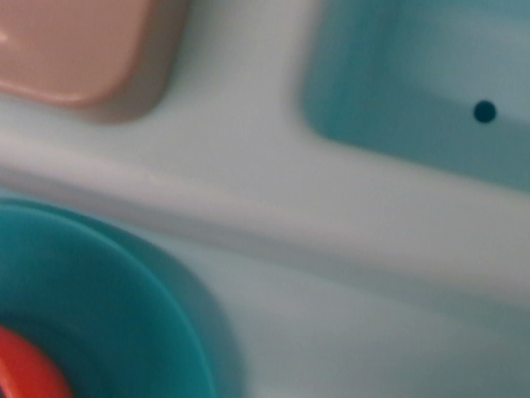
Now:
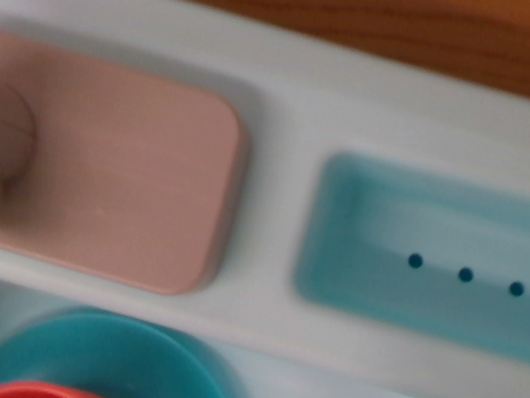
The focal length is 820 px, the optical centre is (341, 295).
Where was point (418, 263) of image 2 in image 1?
[489, 116]
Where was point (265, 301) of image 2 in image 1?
[247, 138]
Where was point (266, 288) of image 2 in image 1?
[249, 114]
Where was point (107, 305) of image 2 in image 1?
out of view
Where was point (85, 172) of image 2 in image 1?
out of view
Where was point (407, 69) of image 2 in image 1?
out of view
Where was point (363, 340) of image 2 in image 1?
[418, 204]
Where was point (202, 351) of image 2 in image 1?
[160, 263]
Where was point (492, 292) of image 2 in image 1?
out of view
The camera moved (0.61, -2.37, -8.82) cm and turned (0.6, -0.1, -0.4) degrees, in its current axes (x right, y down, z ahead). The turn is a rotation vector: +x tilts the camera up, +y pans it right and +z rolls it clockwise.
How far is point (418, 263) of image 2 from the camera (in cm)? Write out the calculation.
In image 1: (489, 116)
Lens distortion: small
Without the rotation = (489, 116) rotated by (-0.6, 0.1, 0.4) degrees = (491, 126)
Shift in y = 126 − 263 = -137 px
Pixels from centre = 126 − 295 = -169 px
Depth = (focal length × move down − pixels from centre × move ahead) / shift = (820 × (-2.37) − (-169) × (-8.82)) / (-137) = (-1943.4 − 1490.58) / (-137) = -3433.98 / (-137) = 25.1 cm
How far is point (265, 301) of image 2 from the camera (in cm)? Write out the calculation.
In image 1: (247, 138)
Lens distortion: small
Without the rotation = (247, 138) rotated by (-0.6, 0.1, 0.4) degrees = (250, 146)
Shift in y = 146 − 301 = -155 px
Pixels from centre = 146 − 295 = -149 px
Depth = (focal length × move down − pixels from centre × move ahead) / shift = (820 × (-2.37) − (-149) × (-8.82)) / (-155) = (-1943.4 − 1314.18) / (-155) = -3257.58 / (-155) = 21.0 cm
